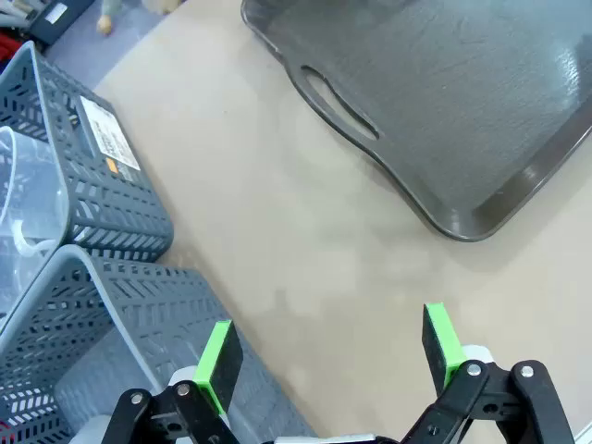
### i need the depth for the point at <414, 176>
~22.9 centimeters

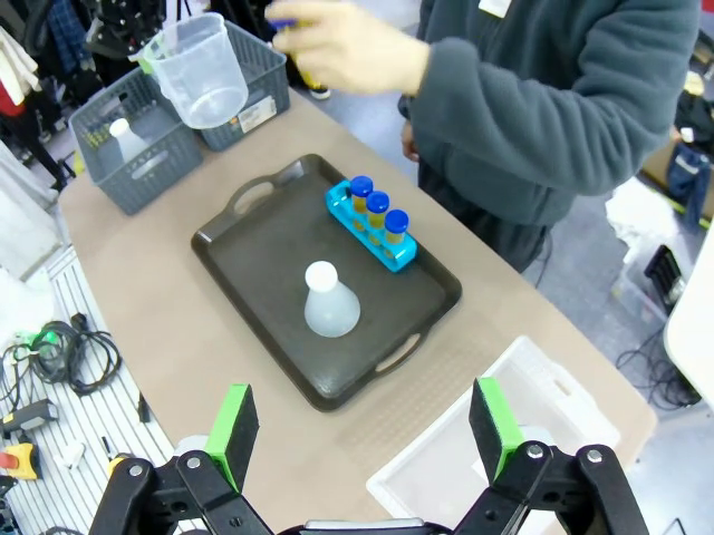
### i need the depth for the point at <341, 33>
~30.1 centimeters

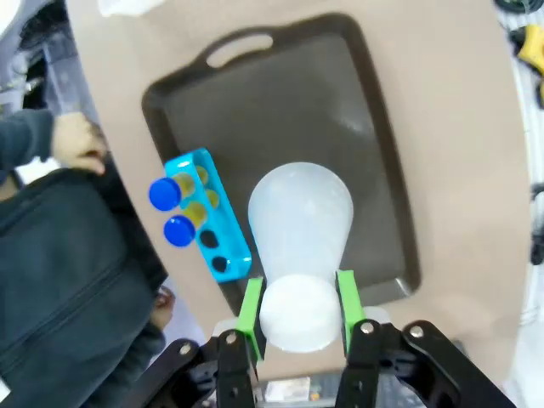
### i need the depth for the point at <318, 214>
~18.6 centimeters

